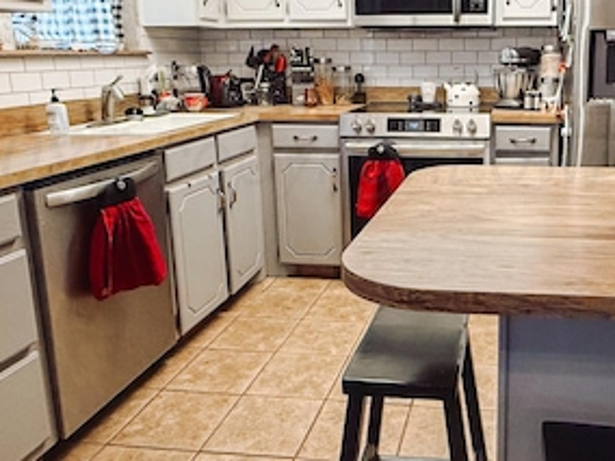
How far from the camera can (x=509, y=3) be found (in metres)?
2.97

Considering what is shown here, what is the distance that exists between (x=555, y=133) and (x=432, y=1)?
98 cm

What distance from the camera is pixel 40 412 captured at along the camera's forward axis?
6.71 feet

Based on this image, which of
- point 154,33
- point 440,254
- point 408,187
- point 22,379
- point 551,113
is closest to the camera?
point 440,254

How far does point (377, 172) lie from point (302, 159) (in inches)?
18.0

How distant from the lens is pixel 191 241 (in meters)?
2.75

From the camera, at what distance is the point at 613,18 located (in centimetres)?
230

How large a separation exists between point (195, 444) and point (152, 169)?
972mm

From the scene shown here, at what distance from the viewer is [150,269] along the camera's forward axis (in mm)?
2219

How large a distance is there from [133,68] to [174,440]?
77.2 inches

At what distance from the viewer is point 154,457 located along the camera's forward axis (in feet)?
7.02

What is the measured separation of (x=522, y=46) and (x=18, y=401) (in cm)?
282

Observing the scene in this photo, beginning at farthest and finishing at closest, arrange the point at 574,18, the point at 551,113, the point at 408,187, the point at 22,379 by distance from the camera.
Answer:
1. the point at 551,113
2. the point at 574,18
3. the point at 22,379
4. the point at 408,187

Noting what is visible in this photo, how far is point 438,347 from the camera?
1.29 meters

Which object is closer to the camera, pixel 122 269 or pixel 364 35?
pixel 122 269

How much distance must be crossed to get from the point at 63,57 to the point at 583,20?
230cm

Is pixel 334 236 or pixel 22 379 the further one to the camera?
pixel 334 236

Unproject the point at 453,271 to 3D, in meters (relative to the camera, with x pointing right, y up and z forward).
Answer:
(0.21, -0.06, 0.83)

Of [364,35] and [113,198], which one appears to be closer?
[113,198]

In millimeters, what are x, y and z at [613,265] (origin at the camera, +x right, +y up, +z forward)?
(440, -52, 794)

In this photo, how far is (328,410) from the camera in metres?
2.23

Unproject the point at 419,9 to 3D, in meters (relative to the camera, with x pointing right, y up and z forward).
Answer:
(0.61, 1.20, 3.09)

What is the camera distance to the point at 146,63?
3440 mm
